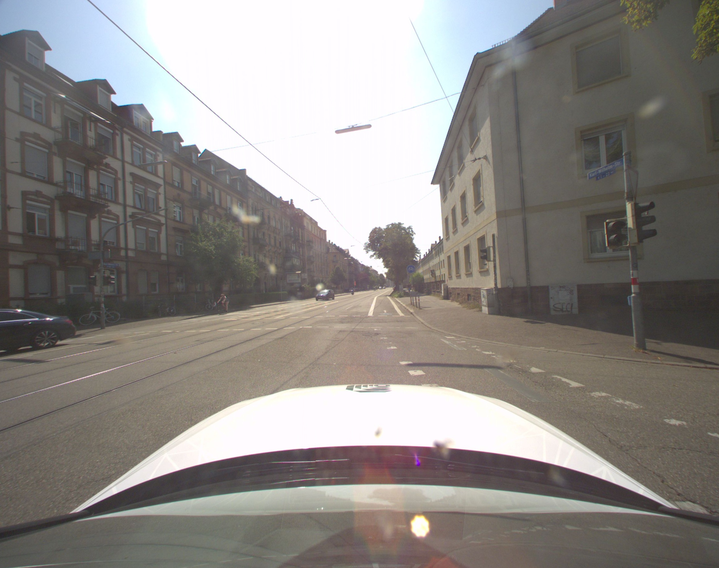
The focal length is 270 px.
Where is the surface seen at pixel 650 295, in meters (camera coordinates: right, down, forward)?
(9.29, 0.41, 8.74)

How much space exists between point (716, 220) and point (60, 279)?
32.1m

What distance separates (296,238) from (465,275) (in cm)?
5005

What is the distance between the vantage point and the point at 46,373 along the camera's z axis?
614cm

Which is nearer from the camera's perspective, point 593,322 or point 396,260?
point 593,322

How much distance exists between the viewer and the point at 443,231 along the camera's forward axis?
72.8 feet

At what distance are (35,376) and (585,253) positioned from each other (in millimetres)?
15772

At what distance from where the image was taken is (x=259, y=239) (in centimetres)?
4186

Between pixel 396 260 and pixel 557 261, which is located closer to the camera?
pixel 557 261

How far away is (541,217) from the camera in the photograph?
10.2m

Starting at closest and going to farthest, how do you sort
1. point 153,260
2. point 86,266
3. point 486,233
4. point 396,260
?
point 486,233, point 86,266, point 153,260, point 396,260

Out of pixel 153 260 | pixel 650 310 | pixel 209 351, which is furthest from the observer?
pixel 153 260

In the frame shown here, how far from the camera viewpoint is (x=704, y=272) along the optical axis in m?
8.15

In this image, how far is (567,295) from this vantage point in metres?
9.53

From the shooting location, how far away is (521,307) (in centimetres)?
1046

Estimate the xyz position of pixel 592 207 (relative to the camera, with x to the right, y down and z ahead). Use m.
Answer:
(8.01, -2.58, 9.43)

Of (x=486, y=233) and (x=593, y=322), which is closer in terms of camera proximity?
(x=593, y=322)

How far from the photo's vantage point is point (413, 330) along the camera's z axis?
9551 millimetres

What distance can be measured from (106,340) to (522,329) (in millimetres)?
14957

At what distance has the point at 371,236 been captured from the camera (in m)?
48.8

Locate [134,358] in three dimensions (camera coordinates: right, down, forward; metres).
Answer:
(-6.13, 2.00, 7.18)

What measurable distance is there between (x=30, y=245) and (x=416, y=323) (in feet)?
76.8

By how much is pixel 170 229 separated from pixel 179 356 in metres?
25.4
